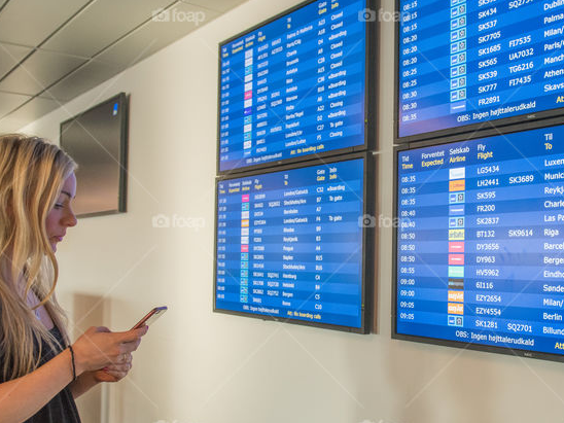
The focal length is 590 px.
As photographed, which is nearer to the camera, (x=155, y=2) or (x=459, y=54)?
(x=459, y=54)

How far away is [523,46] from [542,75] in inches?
4.7

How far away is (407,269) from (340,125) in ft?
2.18

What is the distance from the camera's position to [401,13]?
6.90 ft

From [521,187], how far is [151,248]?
8.52 feet

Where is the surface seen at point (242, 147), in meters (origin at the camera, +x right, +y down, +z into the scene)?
(-0.18, -0.30, 2.90)

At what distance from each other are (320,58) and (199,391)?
6.19 feet

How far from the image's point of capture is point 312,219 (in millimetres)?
2437

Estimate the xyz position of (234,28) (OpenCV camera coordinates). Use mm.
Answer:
(-231, -926, 3130)

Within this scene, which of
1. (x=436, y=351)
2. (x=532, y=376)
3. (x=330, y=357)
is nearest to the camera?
(x=532, y=376)

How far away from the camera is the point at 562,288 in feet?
5.02

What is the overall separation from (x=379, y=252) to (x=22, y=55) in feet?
9.36

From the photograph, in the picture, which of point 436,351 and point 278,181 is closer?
point 436,351

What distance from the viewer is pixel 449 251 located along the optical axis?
1.85m

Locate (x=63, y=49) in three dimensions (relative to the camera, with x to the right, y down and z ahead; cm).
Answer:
(-129, -97, 385)

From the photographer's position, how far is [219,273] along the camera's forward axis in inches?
119

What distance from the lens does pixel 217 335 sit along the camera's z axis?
122 inches

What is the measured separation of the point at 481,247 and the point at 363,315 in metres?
0.57

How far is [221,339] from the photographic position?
3.06 metres

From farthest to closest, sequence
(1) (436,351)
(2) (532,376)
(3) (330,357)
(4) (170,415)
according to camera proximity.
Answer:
(4) (170,415), (3) (330,357), (1) (436,351), (2) (532,376)

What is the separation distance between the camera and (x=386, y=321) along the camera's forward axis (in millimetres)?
2120

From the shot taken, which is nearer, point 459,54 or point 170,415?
point 459,54

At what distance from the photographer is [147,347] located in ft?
12.5
